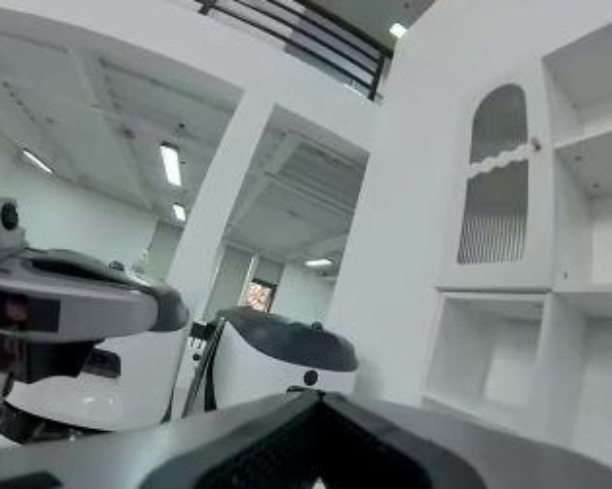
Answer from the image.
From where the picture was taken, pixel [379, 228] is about 158.9 cm away.
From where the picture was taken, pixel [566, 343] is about 44.3 cm away.
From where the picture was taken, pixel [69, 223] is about 513.1 cm away.
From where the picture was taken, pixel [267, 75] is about 181.7 cm away.
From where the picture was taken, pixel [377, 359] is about 121.0 cm away.
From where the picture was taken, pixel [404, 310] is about 116.3 cm away.
